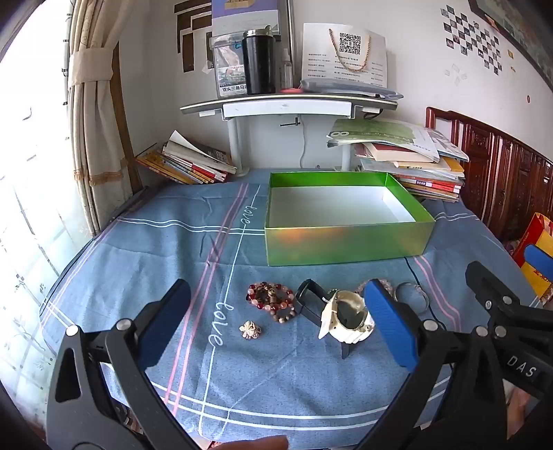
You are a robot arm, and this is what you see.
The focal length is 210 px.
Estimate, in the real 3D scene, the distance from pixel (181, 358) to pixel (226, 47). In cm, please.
60.7
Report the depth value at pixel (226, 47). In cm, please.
37.8
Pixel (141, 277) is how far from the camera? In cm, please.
30.2
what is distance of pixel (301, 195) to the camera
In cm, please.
46.5
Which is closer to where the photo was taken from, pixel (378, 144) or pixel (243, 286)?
pixel (243, 286)
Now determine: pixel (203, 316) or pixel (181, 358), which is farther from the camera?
pixel (203, 316)
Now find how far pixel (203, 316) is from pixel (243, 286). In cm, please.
7.2
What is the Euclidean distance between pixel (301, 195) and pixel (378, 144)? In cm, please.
21.7
